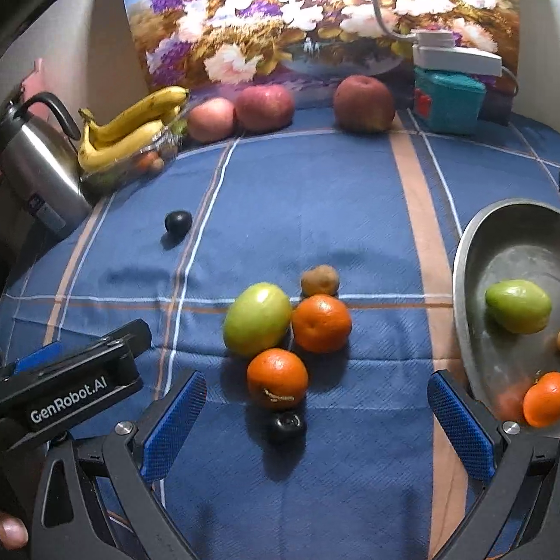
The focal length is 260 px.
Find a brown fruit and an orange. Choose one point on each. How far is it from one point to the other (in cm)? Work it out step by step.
Brown fruit: at (322, 278), depth ~ 17.4 cm
Orange: at (322, 322), depth ~ 15.2 cm
Gap across the image ~ 2.6 cm
Depth gap = 17.4 - 15.2 = 2.2 cm
Straight-line distance = sqrt(gap across the image**2 + depth gap**2) = sqrt(2.6**2 + 2.2**2) = 3.4 cm
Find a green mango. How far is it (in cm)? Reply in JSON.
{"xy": [518, 304], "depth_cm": 13.8}
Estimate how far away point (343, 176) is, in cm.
23.9
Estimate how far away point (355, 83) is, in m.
0.23
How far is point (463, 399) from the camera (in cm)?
8.1
